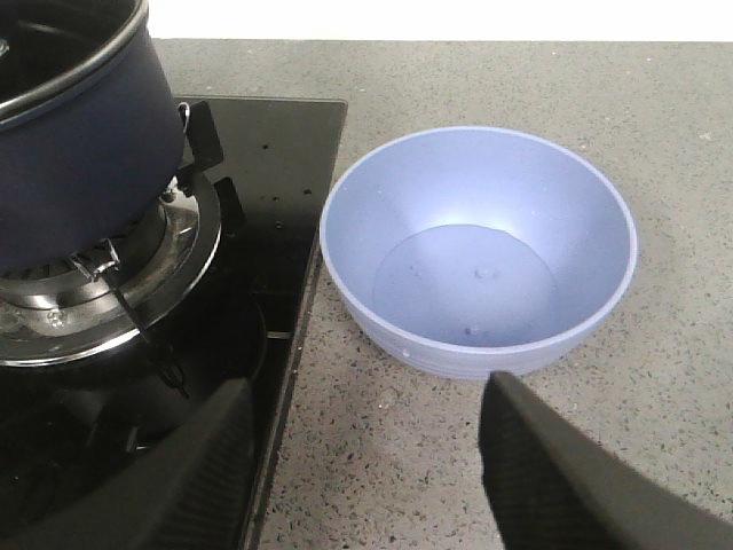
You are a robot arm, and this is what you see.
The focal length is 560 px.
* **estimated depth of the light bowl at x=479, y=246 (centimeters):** 34.1
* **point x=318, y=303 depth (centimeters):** 33.4
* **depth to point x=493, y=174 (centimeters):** 32.7
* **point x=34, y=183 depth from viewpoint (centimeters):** 24.2
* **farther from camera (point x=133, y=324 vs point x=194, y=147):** point x=194, y=147
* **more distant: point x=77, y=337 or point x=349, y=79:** point x=349, y=79
